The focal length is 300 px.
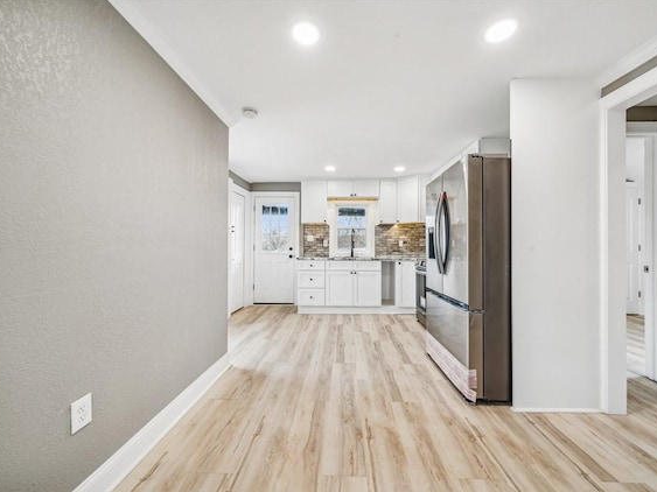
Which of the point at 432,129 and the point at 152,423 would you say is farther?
the point at 432,129

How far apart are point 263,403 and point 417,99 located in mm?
2565

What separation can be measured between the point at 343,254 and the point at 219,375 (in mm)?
3344

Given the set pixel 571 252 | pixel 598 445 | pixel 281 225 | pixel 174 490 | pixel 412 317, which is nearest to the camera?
pixel 174 490

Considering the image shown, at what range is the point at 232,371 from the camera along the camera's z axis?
8.77ft

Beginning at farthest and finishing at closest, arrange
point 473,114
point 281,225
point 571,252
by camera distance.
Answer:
point 281,225, point 473,114, point 571,252

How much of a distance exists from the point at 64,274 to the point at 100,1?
1193 mm

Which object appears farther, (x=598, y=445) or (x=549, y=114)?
(x=549, y=114)

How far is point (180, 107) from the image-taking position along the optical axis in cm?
198

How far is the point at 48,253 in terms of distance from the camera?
1117 mm

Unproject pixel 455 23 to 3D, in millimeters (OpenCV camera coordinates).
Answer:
(662, -1151, 1537)

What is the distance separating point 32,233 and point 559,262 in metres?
2.74

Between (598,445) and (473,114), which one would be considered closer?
(598,445)

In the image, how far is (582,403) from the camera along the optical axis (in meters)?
1.95

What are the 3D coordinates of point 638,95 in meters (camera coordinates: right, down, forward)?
(1.87, -0.91, 1.75)

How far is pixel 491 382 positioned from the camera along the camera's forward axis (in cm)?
206

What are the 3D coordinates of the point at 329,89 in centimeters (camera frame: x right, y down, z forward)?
(1, -116, 223)

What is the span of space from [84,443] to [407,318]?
4084mm

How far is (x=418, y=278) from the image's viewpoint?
4.56 metres

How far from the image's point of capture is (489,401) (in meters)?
2.07

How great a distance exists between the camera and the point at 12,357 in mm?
1009

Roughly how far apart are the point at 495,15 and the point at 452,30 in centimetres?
21

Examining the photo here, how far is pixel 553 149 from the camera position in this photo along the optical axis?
1996mm
